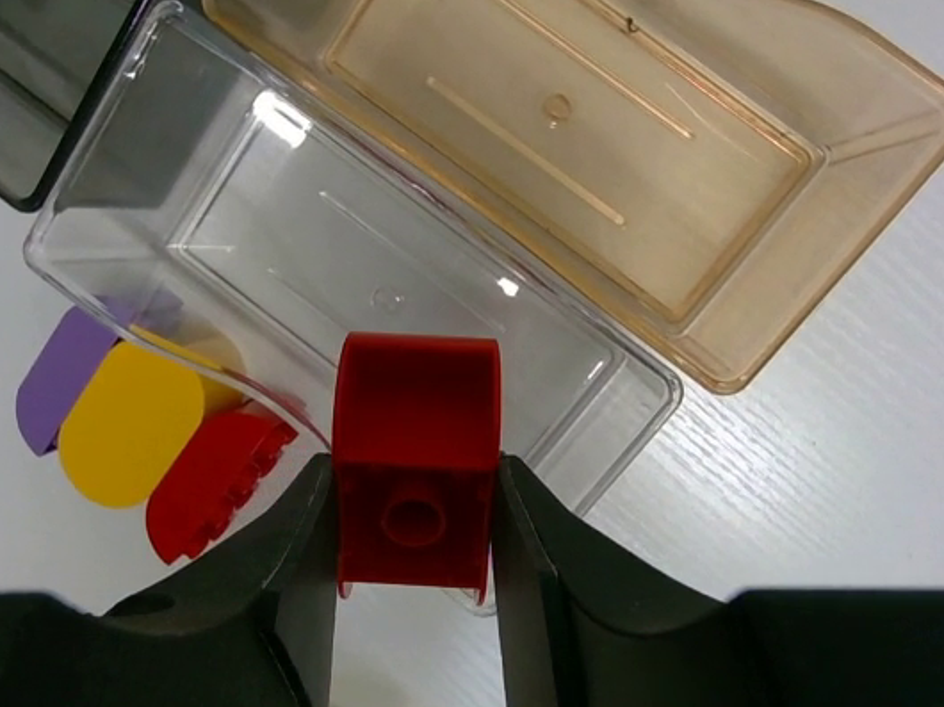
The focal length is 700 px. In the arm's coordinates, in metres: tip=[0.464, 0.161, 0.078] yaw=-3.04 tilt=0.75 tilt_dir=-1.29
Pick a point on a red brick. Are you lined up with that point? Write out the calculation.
Red brick: at (417, 399)
Spot straight below the gripper: (416, 470)
Error right in the picture ≈ 0.002 m
Error up in the picture ≈ 0.018 m
Picture right, in the arm's axes = (cos(yaw), sin(yaw)) = (cos(-3.04), sin(-3.04)) = (-0.995, -0.101)
Picture up, in the arm's axes = (-sin(yaw), cos(yaw)) = (0.101, -0.995)
Move = error right × picture right + error up × picture up = 0.002 × (-0.995, -0.101) + 0.018 × (0.101, -0.995) = (0.000, -0.018) m
New position = tip + move = (0.464, 0.161) + (0.000, -0.018) = (0.464, 0.143) m
Distance to move = √(0.000² + (-0.018)²) = 0.018 m
Lined up (within 0.02 m)? 0.018 < 0.02, so yes
